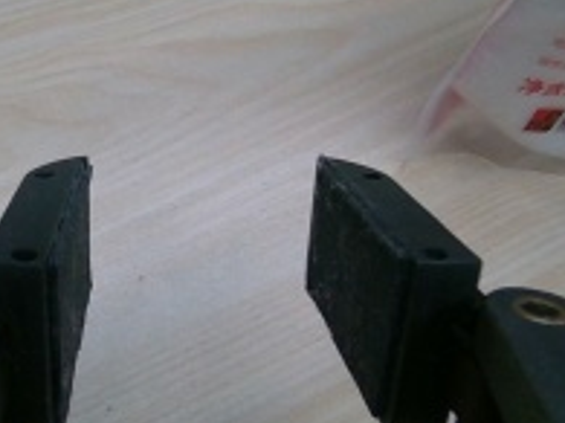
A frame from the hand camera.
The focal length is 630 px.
> Judging by depth only, is the point at (334, 360) nearer to the viewer than the point at (273, 36)? Answer yes or no.
yes
> Checking: how far is the point at (551, 47) from my camera right now?
about 0.17 metres
> I need to know if the point at (320, 114) is closer than 0.4 metres to the camera. Answer yes or no.
yes
